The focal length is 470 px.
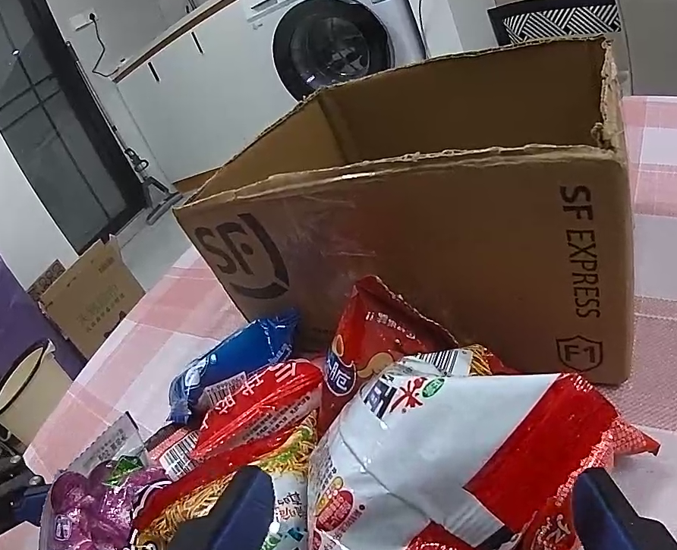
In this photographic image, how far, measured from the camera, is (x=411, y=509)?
0.098 metres

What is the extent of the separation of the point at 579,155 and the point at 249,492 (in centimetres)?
13.1

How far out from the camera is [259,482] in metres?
0.104

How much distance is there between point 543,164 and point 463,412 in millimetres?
82

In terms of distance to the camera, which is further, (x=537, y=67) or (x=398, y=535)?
(x=537, y=67)

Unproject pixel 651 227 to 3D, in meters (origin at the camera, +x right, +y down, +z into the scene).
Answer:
(0.202, -0.039, 0.257)

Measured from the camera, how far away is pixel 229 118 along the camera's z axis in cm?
254.0

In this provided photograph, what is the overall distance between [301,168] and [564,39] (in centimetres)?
20.4

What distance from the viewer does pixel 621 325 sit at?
0.157 meters

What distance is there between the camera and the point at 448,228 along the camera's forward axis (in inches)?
6.69

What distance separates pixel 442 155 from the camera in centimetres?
15.3

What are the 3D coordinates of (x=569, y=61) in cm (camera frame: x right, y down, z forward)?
(13.7, -14.2, 24.8)

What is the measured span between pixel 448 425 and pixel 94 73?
3277 mm

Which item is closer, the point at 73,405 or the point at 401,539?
the point at 401,539

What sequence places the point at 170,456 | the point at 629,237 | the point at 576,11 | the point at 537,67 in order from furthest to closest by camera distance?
1. the point at 576,11
2. the point at 537,67
3. the point at 170,456
4. the point at 629,237

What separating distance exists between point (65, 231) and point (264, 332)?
289.4cm

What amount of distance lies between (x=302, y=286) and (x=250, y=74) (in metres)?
2.312

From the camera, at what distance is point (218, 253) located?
0.261 meters

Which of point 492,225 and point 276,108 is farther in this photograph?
point 276,108

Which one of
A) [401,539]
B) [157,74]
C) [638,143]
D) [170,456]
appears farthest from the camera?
[157,74]

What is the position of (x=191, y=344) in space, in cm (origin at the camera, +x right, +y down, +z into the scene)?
(-12.3, 5.3, 37.1)

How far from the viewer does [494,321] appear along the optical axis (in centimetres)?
19.0

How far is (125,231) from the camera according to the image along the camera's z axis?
287.5cm
